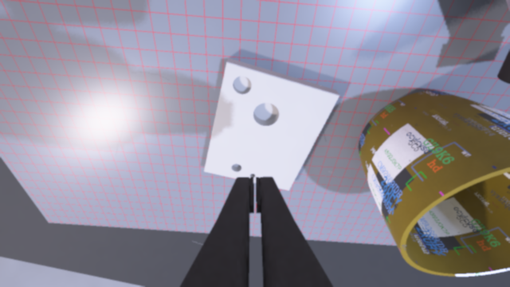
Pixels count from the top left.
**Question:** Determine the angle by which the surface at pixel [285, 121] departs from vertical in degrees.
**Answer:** 90°

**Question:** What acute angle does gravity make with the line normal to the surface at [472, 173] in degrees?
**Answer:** 90°

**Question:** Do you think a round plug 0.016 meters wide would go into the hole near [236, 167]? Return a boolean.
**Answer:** False

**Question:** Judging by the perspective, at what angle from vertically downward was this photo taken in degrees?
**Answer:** 35°

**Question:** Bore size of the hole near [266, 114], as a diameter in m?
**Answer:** 0.018 meters

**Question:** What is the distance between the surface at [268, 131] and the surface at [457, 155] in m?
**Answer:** 0.101 meters

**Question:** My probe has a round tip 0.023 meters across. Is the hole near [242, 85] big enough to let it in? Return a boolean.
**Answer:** False

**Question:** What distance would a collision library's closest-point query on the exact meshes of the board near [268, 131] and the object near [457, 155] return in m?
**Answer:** 0.031 meters

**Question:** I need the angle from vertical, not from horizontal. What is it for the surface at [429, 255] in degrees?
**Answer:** 0°

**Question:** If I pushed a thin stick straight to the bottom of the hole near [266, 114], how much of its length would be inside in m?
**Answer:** 0.008 meters

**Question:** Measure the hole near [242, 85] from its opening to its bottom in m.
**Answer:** 0.005 meters

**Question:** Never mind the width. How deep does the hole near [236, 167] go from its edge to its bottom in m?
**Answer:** 0.006 meters

